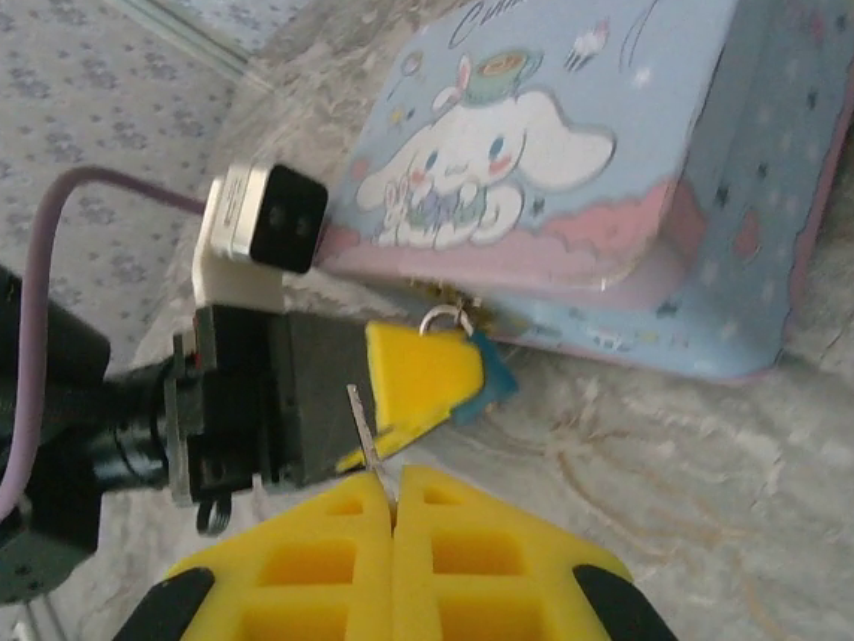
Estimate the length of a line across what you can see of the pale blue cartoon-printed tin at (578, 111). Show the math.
Real size ≈ 17.6 cm
Edge pixels: (397, 60), (831, 182)
Size in pixels = sqrt((831 - 397)^2 + (182 - 60)^2) = 451 px
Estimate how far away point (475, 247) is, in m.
0.165
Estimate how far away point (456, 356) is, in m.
0.195
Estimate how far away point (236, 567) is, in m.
0.064
